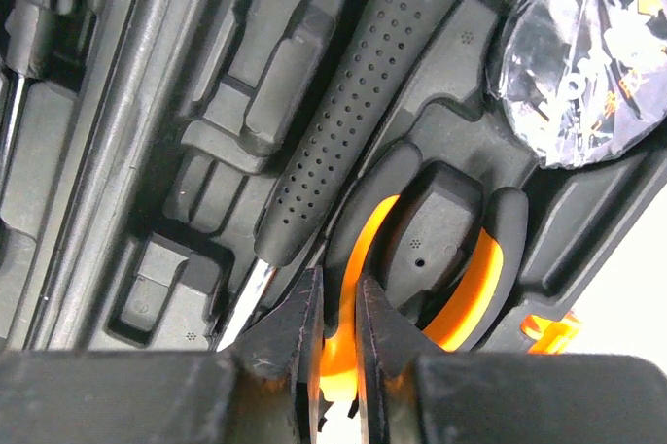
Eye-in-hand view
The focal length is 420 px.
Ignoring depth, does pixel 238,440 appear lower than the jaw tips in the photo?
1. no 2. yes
2
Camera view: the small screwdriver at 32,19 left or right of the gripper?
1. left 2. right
1
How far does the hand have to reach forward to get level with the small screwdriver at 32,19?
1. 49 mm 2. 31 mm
2
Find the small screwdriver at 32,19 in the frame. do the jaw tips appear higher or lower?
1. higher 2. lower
2
